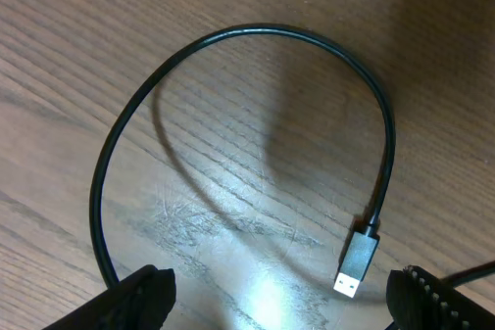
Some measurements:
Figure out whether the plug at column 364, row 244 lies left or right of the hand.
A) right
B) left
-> A
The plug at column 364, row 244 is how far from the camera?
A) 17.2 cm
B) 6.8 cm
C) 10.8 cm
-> A
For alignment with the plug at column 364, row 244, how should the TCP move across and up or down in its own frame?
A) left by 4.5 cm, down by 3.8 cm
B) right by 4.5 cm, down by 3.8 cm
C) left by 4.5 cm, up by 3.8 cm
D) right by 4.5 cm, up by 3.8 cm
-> B
